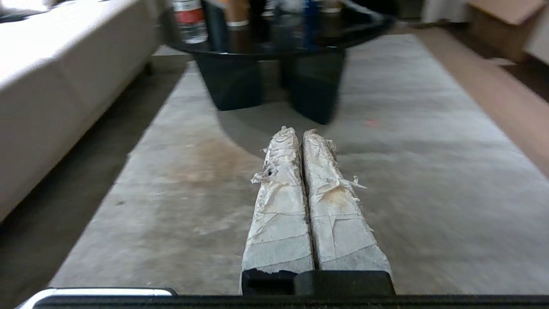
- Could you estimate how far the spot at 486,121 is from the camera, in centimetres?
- about 115.3cm
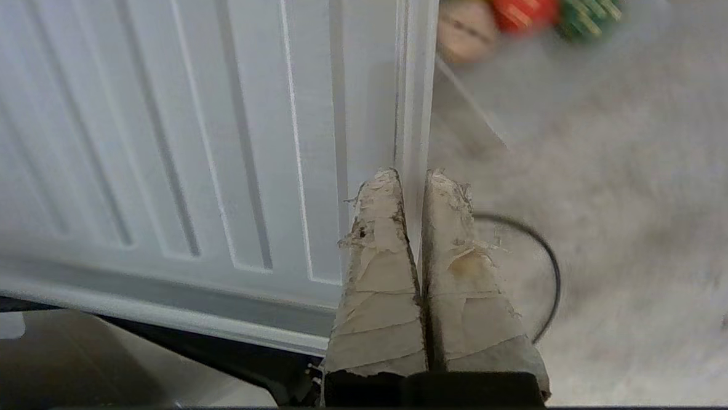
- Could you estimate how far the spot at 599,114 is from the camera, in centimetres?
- about 43.3cm
